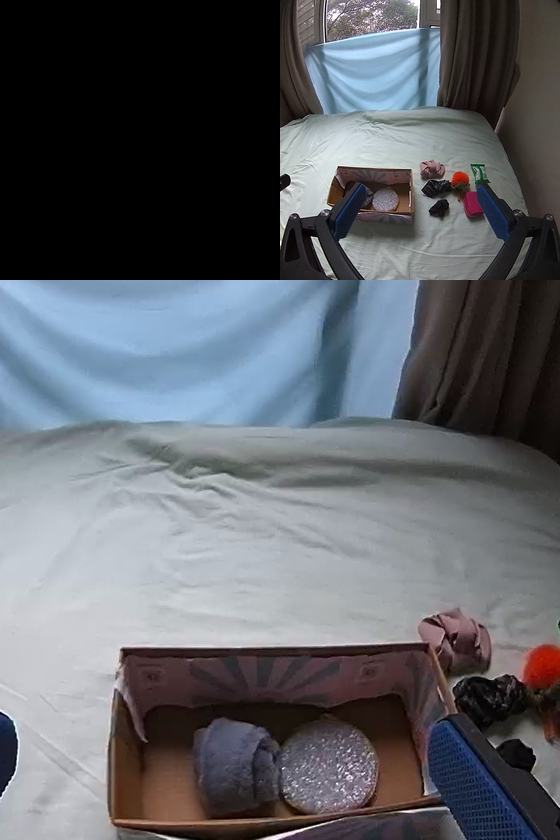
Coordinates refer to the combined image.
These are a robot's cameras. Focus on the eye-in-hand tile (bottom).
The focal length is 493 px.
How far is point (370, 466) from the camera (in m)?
0.781
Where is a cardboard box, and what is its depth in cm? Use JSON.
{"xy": [137, 718], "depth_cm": 45.2}
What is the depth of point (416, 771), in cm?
45.7
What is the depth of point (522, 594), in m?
0.629
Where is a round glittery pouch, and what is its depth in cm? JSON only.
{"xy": [328, 768], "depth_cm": 45.0}
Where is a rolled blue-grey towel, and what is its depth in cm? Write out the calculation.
Pixel: (235, 765)
Endpoints: (193, 770), (275, 761)
Size in the image = √((275 - 193)² + (770 - 761)²) = 82 px
Physical size ≈ 7.2 cm
Distance from the camera = focal length · physical size / size in the image = 493 · 7.2 / 82 = 43.3 cm
